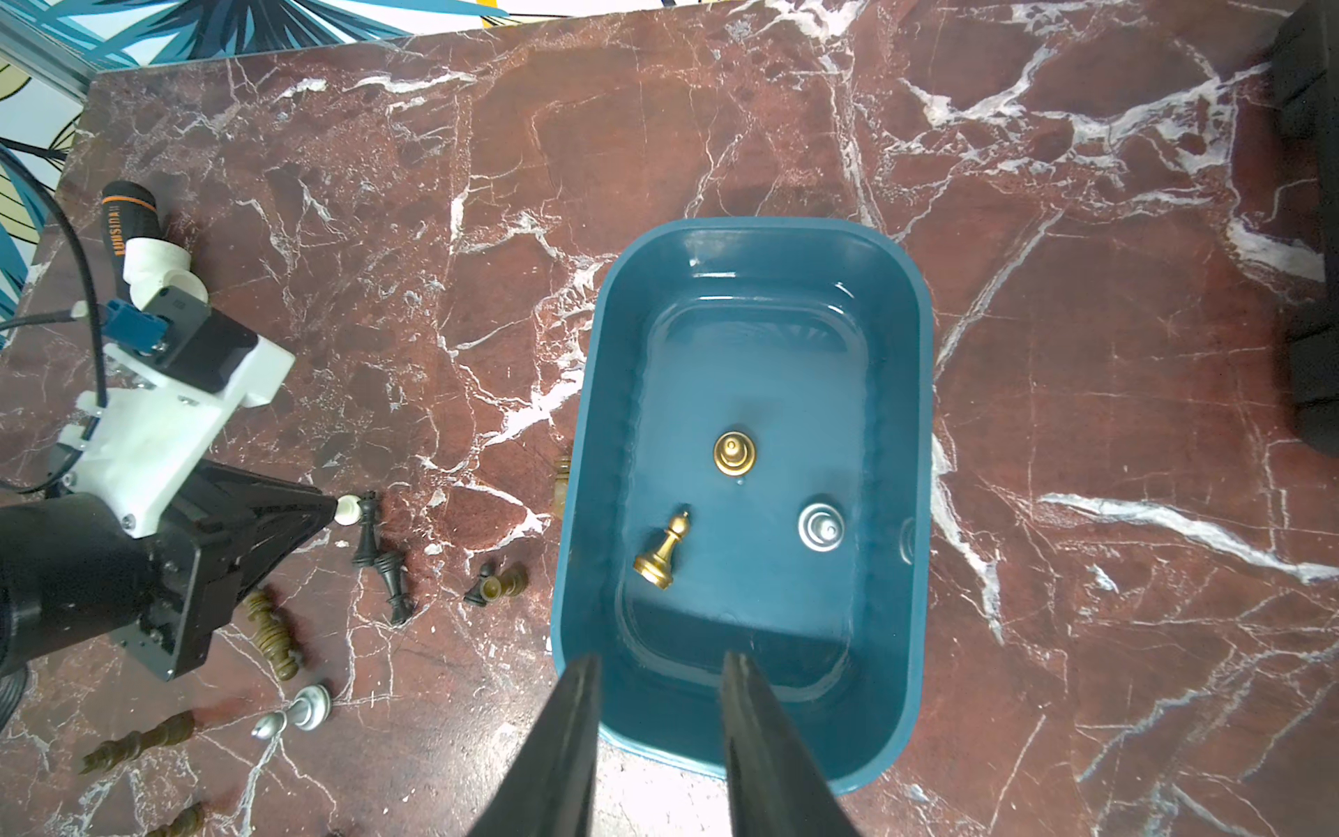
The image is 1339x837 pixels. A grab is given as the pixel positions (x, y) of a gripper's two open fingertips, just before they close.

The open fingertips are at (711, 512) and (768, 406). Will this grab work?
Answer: No

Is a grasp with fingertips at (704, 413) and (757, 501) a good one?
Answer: Yes

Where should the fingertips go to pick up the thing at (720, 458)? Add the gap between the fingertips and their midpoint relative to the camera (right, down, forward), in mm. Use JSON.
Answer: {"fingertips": [[703, 448], [769, 461]], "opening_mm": 40, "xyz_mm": [47, 24, 285]}

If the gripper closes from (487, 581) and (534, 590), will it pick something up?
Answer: Yes

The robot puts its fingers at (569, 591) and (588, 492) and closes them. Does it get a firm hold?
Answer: No

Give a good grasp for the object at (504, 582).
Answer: [[504, 616], [519, 551]]

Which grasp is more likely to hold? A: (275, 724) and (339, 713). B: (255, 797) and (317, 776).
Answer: A

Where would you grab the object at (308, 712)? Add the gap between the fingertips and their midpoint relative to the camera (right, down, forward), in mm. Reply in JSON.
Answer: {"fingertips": [[303, 654], [312, 768]], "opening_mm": 64, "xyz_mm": [-229, 182, 307]}

